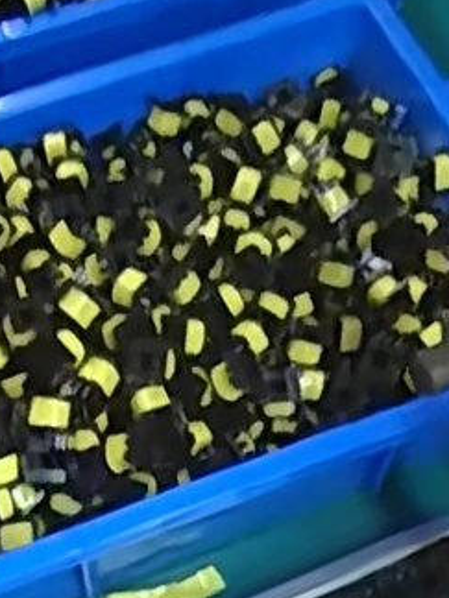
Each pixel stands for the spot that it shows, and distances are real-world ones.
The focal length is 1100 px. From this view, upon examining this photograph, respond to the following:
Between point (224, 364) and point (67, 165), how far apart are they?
133mm

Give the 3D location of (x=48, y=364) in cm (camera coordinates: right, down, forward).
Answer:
(-7.5, 2.8, 46.6)

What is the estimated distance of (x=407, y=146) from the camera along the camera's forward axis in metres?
0.559

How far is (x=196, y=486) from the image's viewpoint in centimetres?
45.5

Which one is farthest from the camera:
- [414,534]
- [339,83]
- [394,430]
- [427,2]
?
[427,2]

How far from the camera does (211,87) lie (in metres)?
0.599

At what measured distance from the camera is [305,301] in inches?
20.54

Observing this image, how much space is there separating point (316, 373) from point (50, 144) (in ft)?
0.572

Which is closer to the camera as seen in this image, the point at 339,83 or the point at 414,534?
the point at 414,534

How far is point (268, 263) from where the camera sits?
20.35 inches

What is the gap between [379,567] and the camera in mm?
519

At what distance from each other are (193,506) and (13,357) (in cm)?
10.1

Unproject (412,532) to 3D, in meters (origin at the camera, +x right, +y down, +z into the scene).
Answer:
(0.090, 0.112, 0.529)

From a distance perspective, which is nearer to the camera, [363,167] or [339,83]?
[363,167]

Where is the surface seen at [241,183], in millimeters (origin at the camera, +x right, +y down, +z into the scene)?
(7, -54, 532)

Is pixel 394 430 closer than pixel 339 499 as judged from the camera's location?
Yes

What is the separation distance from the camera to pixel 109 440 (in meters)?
0.474

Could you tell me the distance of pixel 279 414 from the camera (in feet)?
1.593

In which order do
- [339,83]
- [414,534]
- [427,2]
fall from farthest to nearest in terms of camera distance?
[427,2], [339,83], [414,534]

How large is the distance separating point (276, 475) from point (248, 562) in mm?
90

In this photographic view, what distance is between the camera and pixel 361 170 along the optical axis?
0.564 meters

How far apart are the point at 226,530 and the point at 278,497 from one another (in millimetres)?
31

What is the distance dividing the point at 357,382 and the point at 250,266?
0.073 metres
